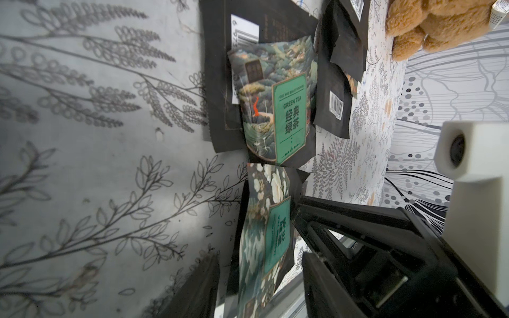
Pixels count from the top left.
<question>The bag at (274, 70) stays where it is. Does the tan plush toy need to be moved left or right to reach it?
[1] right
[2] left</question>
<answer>[2]</answer>
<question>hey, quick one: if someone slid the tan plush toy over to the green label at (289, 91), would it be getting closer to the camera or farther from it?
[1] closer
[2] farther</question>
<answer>[1]</answer>
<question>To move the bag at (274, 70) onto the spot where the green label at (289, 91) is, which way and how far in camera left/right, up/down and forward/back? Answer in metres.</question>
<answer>0.010 meters right; 0.007 meters down; 0.010 meters forward</answer>
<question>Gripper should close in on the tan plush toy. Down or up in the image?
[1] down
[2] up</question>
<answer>[2]</answer>
